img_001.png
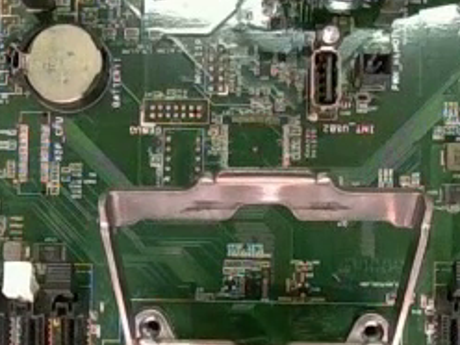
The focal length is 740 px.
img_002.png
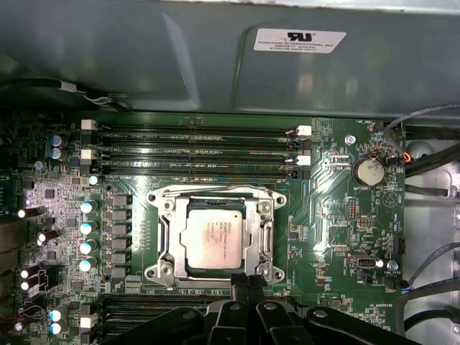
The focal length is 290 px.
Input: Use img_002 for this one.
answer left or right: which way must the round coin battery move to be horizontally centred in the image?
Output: Left
